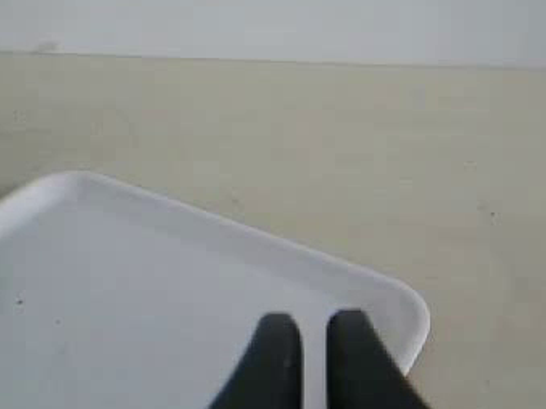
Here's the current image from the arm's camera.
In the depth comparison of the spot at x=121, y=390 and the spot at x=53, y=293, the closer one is the spot at x=121, y=390.
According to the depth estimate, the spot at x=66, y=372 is 375mm from the camera.
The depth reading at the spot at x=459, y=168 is 526mm.
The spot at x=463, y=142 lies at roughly 556mm from the camera.
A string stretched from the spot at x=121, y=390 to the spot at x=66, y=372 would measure 29mm.
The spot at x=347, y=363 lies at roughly 99mm from the camera.
